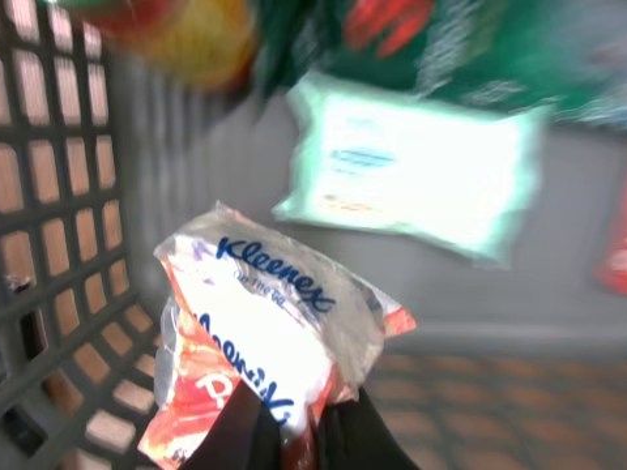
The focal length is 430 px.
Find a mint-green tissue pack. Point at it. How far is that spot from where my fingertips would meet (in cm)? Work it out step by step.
Where the fingertips would meet: at (296, 386), depth ≈ 9.5 cm
Mint-green tissue pack: at (413, 167), depth ≈ 22.7 cm
Forward = object depth - fingertip depth = 22.7 - 9.5 = 13.2 cm
Right of the fingertips ≈ 6.1 cm
Down from the fingertips ≈ -7.1 cm
Straight-line distance = sqrt(forward^2 + right^2 + down^2) = sqrt(13.2^2 + 6.1^2 + (-7.1)^2) = 16.2 cm
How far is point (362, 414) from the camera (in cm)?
6.9
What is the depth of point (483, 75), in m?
0.203
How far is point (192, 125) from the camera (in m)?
0.246
